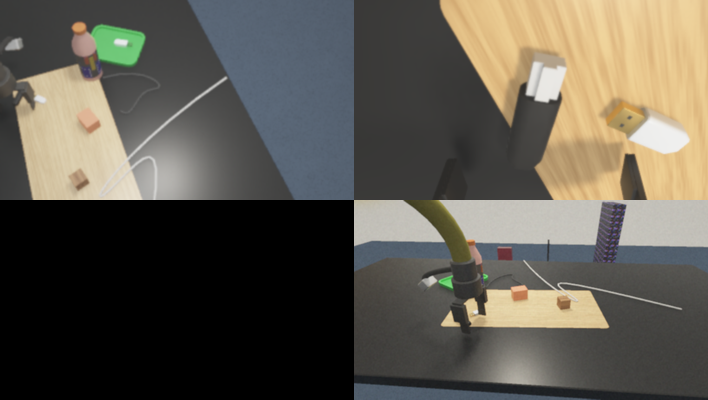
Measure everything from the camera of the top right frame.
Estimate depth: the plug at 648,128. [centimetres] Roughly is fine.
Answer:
~12 cm.
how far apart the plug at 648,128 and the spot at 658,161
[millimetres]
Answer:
~39 mm.
